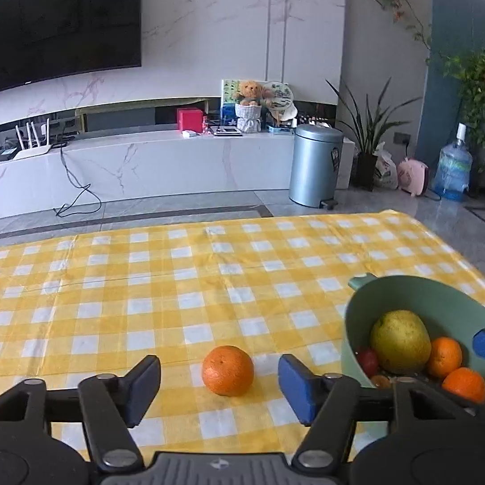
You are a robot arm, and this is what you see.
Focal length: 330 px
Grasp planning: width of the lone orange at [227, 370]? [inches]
I'd say 1.9 in.
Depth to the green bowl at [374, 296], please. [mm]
Estimated at 311 mm.
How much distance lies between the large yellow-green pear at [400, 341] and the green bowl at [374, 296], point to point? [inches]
Around 2.1 in.
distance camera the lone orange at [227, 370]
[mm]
Somewhere near 281 mm.
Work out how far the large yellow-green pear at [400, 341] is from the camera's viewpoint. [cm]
Close to 28.3 cm.
